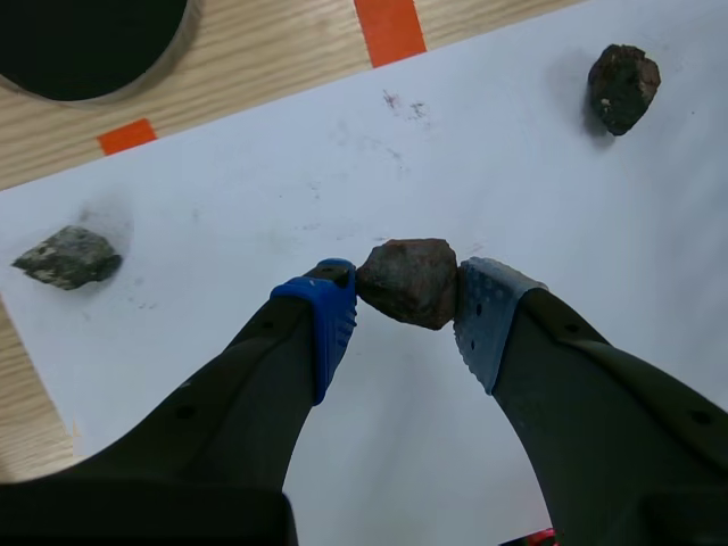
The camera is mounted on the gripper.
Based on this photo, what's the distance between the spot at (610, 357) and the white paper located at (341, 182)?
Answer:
4.4 in
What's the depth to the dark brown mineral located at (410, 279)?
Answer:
5.1 in
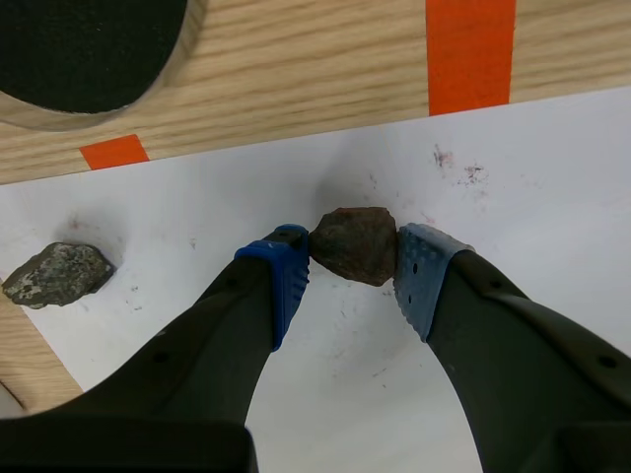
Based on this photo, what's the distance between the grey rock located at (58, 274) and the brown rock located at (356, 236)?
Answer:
3.8 in
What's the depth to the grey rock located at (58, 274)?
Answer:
4.8 in
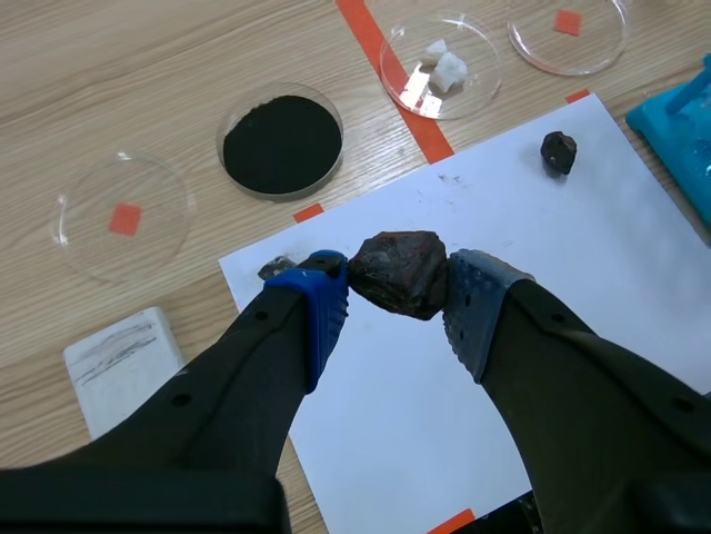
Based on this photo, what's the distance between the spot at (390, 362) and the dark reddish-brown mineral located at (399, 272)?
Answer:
5.9 in
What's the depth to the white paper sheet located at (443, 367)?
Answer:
10.5 in
